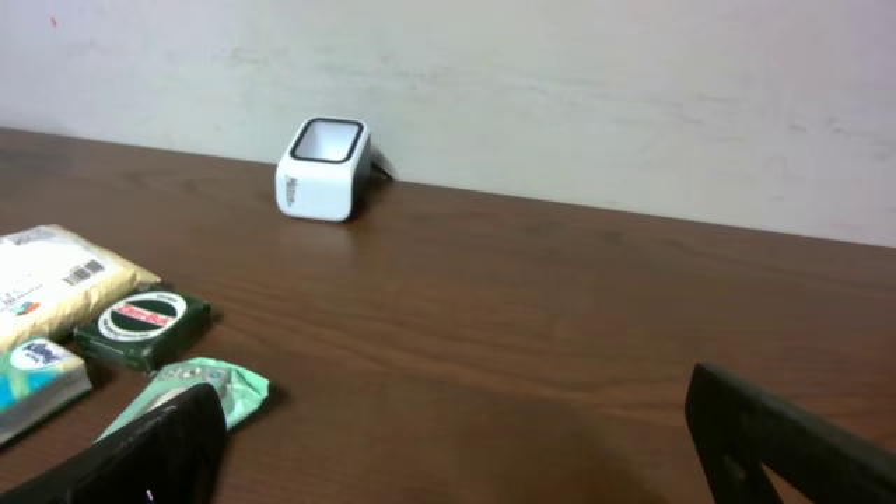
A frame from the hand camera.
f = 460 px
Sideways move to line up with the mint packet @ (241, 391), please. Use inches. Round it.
Left 5 inches.
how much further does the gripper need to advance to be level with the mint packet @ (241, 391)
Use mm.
144 millimetres.
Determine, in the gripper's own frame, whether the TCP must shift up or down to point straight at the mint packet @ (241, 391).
Down.
